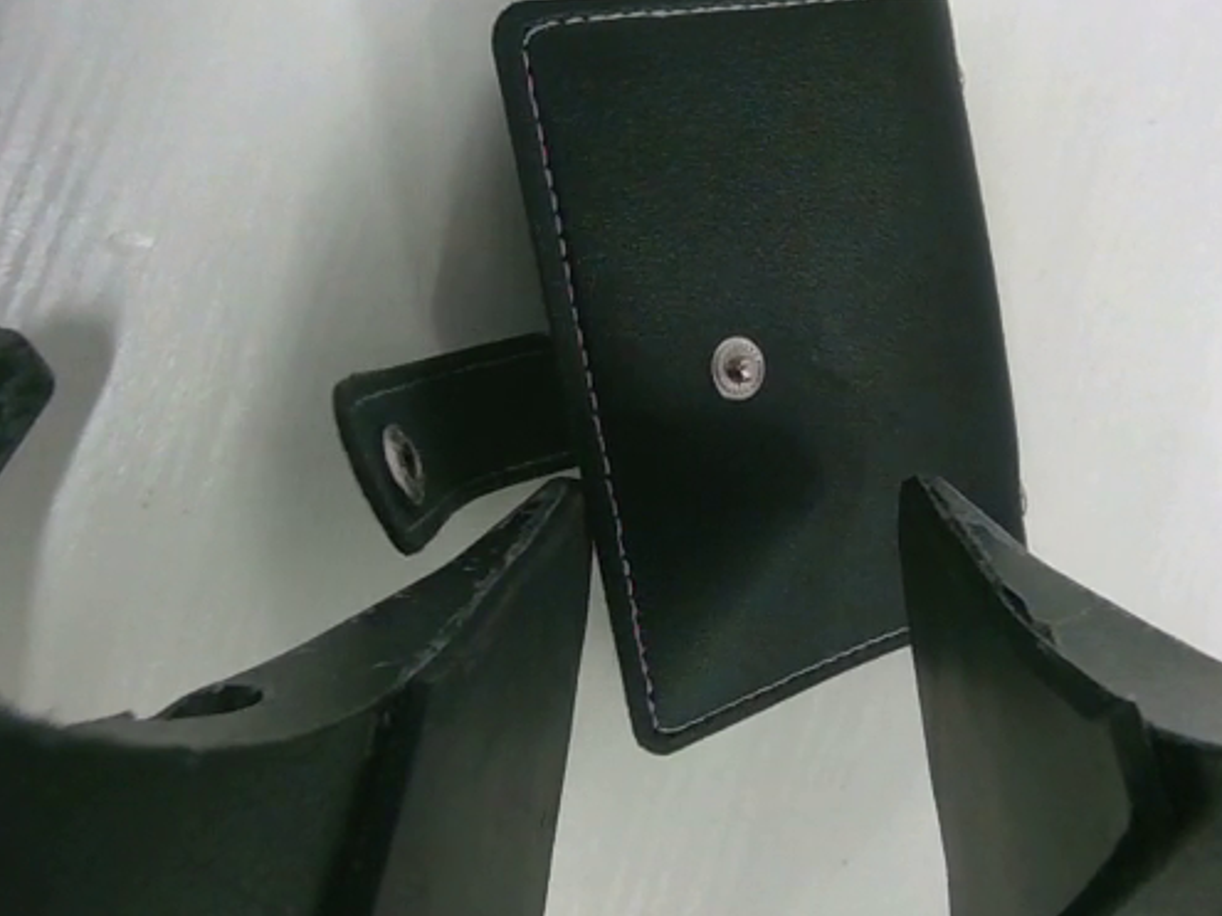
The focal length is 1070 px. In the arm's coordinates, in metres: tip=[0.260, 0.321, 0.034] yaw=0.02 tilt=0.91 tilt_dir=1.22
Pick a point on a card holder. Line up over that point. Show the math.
Card holder: at (751, 225)
Spot straight below the gripper: (743, 496)
Offset right in the picture ≈ 0.000 m
Offset up in the picture ≈ 0.037 m
Picture right, in the arm's axes = (cos(yaw), sin(yaw)) = (cos(0.02), sin(0.02)) = (1.000, 0.020)
Picture up, in the arm's axes = (-sin(yaw), cos(yaw)) = (-0.020, 1.000)
Move = offset right × picture right + offset up × picture up = 0.000 × (1.000, 0.020) + 0.037 × (-0.020, 1.000) = (-0.001, 0.037) m
Target = tip + move = (0.260, 0.321) + (-0.001, 0.037) = (0.259, 0.358) m
Distance to move = √((-0.001)² + 0.037²) = 0.037 m
Already lined up (within 0.02 m)? 0.037 ≥ 0.02, so no
